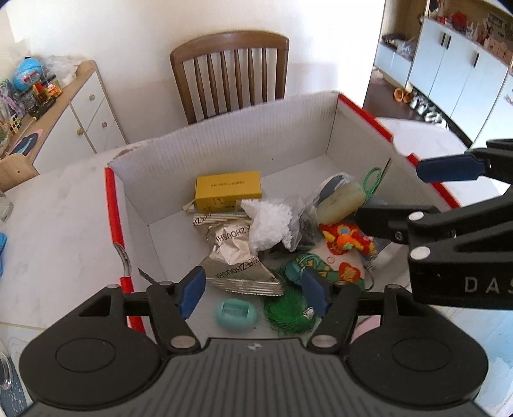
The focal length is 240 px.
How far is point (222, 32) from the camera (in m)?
0.719
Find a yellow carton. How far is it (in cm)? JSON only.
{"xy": [216, 193], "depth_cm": 24.6}
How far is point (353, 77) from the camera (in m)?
1.022
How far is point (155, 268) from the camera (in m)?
0.225
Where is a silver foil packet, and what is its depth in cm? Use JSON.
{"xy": [230, 267], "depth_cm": 21.0}
